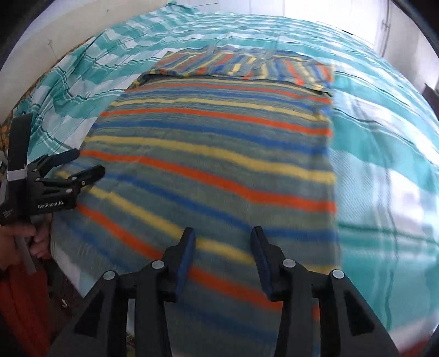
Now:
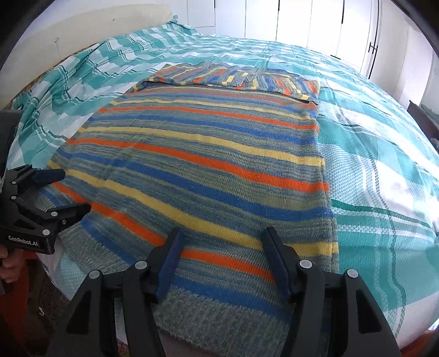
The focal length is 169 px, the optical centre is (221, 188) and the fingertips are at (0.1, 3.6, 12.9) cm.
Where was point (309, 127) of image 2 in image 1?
[322, 130]
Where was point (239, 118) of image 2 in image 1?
[247, 121]
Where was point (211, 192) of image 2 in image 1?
[218, 213]
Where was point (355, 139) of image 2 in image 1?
[371, 141]
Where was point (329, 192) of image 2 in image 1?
[338, 212]
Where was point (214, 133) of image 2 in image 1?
[220, 143]
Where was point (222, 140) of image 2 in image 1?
[229, 151]
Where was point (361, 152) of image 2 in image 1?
[376, 159]
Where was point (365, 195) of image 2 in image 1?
[374, 213]
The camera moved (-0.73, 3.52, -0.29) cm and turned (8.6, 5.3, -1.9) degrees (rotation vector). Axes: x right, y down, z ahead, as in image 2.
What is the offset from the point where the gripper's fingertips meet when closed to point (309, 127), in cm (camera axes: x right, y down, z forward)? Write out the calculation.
In image 1: (322, 130)
Lens distortion: large, but it mostly cancels out here
Without the rotation = (322, 130) rotated by (-8.6, -5.3, 1.9) degrees = (300, 162)
Shift in y = 162 - 127 = 35 px
Pixels from centre = 162 - 188 = -26 px
Depth = (focal length * move down - pixels from centre * move ahead) / shift = (169 * 3.52 - (-26) * (-0.29)) / 35 = (594.88 - 7.54) / 35 = 587.34 / 35 = 16.8 cm
Right of the camera: about 10.3 cm
Down from the camera: about -7.1 cm
From the fingertips = (right, down, depth) - fingertips = (10.3, -7.1, 16.8) - (0.1, 3.6, 12.9) = (10.2, -10.7, 3.9) cm
Between the fingers? no
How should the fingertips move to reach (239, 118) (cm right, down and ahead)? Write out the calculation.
In image 1: (247, 121)
Lens distortion: small
Without the rotation = (247, 121) rotated by (-8.6, -5.3, 1.9) degrees = (232, 150)
Shift in y = 150 - 118 = 32 px
Pixels from centre = 150 - 188 = -38 px
Depth = (focal length * move down - pixels from centre * move ahead) / shift = (169 * 3.52 - (-38) * (-0.29)) / 32 = (594.88 - 11.02) / 32 = 583.86 / 32 = 18.2 cm
Right of the camera: about 2.0 cm
Down from the camera: about -8.0 cm
From the fingertips = (right, down, depth) - fingertips = (2.0, -8.0, 18.2) - (0.1, 3.6, 12.9) = (1.9, -11.6, 5.3) cm
Between the fingers? no
